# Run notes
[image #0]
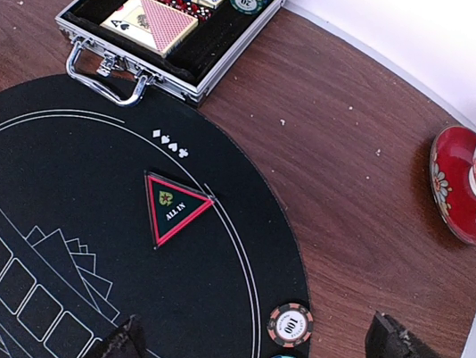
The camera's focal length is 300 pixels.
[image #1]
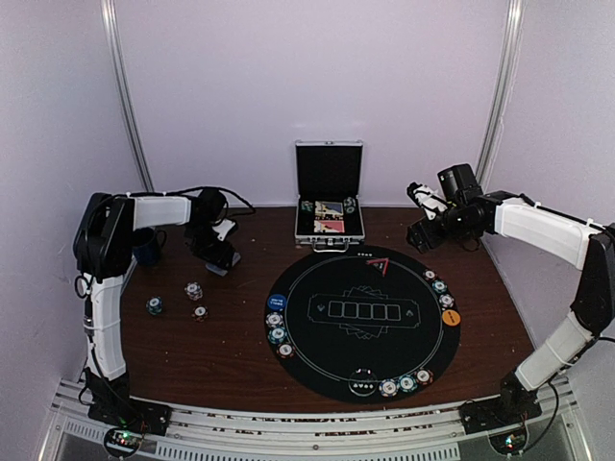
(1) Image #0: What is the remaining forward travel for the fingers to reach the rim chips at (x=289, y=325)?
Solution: approximately 103 millimeters
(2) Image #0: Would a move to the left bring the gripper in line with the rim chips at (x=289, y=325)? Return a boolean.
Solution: false
